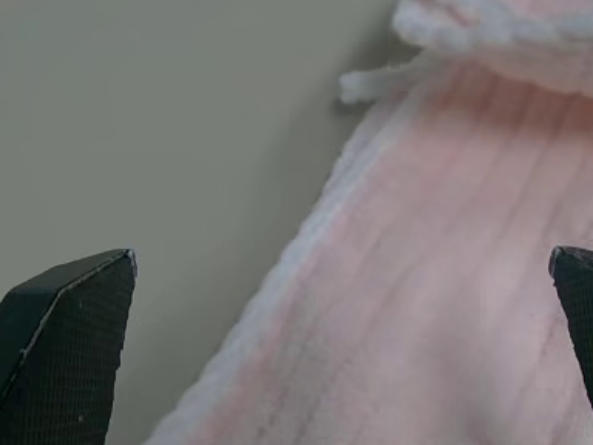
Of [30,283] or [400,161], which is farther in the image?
[400,161]

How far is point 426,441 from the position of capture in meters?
0.15

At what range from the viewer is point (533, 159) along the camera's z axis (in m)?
0.19

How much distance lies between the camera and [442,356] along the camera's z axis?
0.16 m

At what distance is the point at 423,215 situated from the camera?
0.19 m

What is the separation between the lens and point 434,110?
0.22 meters

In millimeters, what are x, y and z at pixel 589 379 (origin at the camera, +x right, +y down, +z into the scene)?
(44, 24, 92)

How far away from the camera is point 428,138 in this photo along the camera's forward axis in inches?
8.31

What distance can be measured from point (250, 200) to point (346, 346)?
0.07m

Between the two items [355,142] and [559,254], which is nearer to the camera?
[559,254]

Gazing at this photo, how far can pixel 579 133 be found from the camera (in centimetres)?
19.1

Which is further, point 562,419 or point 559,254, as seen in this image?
point 562,419

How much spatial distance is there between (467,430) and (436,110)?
0.12 metres

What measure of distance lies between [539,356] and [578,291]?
0.06 m

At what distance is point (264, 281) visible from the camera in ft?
0.65

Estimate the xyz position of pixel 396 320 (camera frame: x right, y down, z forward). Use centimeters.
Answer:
(2.8, 2.8, 17.2)

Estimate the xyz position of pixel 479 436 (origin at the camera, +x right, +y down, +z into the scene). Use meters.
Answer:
(0.043, 0.050, 0.144)

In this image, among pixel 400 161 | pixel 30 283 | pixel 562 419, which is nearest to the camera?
pixel 30 283

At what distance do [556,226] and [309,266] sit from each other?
7.4 centimetres

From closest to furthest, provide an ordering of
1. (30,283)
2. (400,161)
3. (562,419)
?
(30,283) → (562,419) → (400,161)

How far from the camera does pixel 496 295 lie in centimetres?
16.5

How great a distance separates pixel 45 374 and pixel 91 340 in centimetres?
1.5

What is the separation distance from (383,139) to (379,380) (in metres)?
0.09
